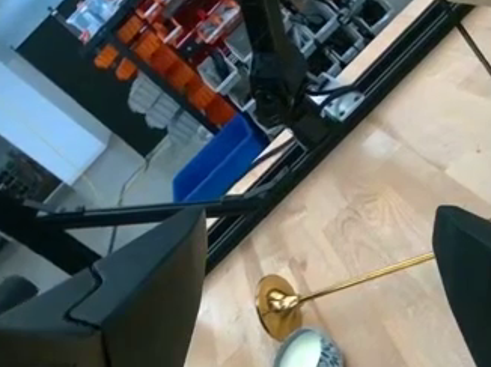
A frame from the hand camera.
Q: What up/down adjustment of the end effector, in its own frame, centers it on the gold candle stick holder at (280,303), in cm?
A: Down 26.0 cm.
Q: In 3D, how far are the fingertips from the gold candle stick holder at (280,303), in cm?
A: 39.5 cm.
